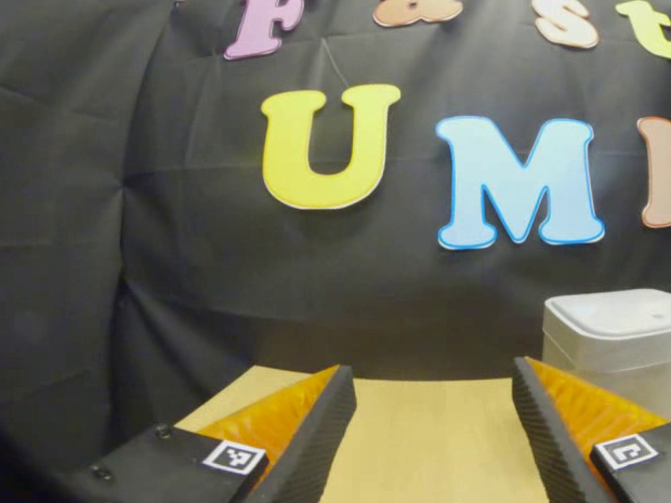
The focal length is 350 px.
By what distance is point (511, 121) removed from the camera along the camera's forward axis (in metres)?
0.677

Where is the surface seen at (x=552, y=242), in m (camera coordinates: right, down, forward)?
(0.492, -0.013, 0.680)

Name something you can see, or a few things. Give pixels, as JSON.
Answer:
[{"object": "desk", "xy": [431, 486]}]

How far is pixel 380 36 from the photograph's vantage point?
723 mm

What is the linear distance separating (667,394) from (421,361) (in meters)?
0.589

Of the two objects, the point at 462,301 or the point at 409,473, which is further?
the point at 462,301

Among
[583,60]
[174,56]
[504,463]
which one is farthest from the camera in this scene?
[174,56]

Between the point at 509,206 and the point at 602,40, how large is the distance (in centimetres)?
65.7

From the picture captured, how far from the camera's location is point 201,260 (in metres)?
0.877

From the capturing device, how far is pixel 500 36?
647mm

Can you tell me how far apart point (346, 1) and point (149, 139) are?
71.8 cm

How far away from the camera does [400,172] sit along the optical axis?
741mm

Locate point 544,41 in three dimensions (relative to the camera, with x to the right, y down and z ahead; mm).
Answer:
(510, -624, 617)

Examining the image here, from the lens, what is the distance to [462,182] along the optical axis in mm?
711

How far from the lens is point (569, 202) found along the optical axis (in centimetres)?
65.4

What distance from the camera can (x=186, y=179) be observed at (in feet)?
2.798

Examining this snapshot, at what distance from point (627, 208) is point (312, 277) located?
811mm

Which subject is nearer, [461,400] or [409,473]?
[409,473]
